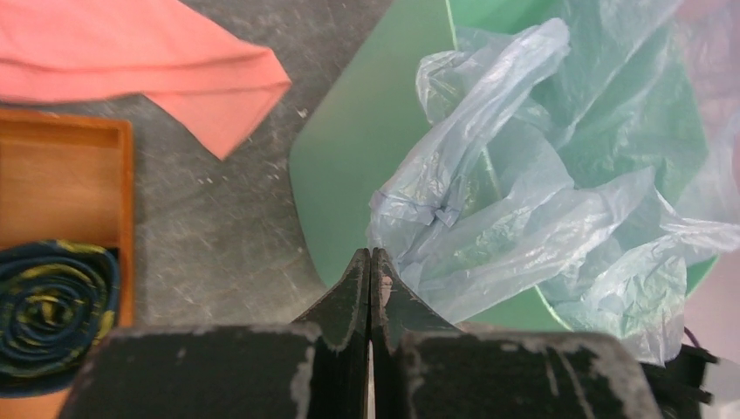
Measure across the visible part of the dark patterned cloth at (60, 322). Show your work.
Real span ≈ 8.8 cm
Edges: (60, 240), (60, 388)
Span in pixels = 388 - 240 = 148 px
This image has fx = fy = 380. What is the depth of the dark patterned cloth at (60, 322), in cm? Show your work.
Distance from the camera = focal length * real span / span in pixels = 380 * 8.8 / 148 = 22.6 cm
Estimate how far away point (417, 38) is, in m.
0.174
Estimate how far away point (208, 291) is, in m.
0.319
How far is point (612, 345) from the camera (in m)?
0.033
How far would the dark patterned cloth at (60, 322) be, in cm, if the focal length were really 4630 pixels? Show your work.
Distance from the camera = focal length * real span / span in pixels = 4630 * 8.8 / 148 = 275.3 cm
